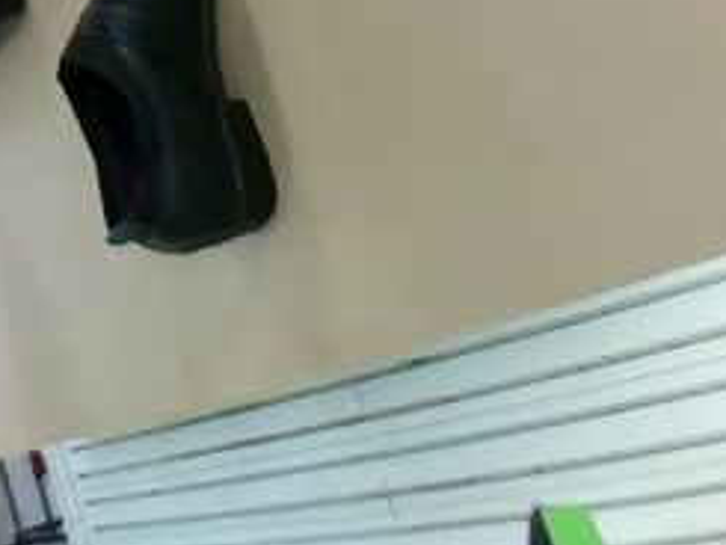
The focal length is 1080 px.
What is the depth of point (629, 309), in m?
0.613
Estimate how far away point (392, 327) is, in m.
0.585
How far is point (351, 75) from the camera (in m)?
0.575
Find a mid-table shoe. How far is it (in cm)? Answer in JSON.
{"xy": [158, 48], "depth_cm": 59.8}
